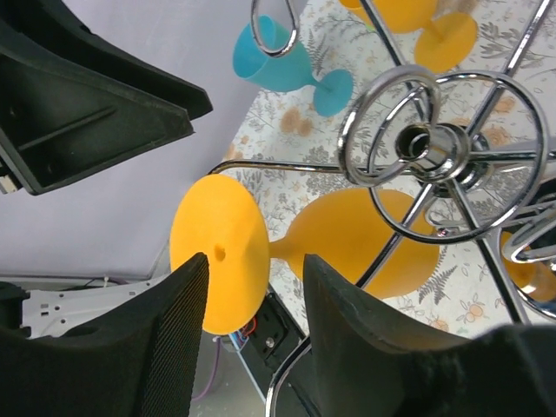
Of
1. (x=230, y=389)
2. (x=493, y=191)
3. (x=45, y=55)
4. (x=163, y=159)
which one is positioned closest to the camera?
(x=45, y=55)

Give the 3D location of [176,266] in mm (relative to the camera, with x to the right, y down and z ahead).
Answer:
(-54, 31, 197)

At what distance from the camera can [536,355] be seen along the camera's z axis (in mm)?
33

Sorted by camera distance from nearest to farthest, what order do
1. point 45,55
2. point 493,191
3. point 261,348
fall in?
point 45,55 → point 493,191 → point 261,348

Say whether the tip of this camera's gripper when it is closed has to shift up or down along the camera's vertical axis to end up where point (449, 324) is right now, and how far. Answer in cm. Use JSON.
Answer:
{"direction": "down", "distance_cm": 10.7}

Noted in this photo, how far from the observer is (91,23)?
55.0 cm

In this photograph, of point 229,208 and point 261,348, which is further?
point 261,348

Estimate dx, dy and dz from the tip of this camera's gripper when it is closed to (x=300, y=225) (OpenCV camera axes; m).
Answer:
(0.022, -0.010, 0.077)

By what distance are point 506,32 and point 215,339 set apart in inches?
24.83

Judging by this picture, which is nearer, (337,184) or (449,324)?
(449,324)

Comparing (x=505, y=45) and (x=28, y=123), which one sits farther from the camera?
(x=505, y=45)

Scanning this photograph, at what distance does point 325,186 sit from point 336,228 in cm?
35.1

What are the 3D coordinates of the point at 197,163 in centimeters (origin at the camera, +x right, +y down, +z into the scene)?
(-17.5, -9.6, 80.4)

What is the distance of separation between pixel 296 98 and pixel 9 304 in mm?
511

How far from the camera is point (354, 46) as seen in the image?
57.4cm

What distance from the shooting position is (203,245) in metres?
0.186

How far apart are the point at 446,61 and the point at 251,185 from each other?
1.209 feet

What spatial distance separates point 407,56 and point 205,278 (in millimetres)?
486

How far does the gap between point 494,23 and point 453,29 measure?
4.5cm

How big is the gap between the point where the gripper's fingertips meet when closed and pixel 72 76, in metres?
0.113

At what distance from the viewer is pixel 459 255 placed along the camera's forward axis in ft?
1.389

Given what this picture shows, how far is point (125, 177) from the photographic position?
2.402 feet

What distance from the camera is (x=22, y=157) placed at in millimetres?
169

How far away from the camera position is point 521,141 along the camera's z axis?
39.8 cm

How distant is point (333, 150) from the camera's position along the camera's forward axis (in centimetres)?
57.1

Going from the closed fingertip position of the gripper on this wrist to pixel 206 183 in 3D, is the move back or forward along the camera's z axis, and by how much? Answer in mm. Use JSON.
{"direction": "forward", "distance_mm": 32}

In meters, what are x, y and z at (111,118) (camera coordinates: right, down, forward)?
(-0.078, -0.042, 0.173)
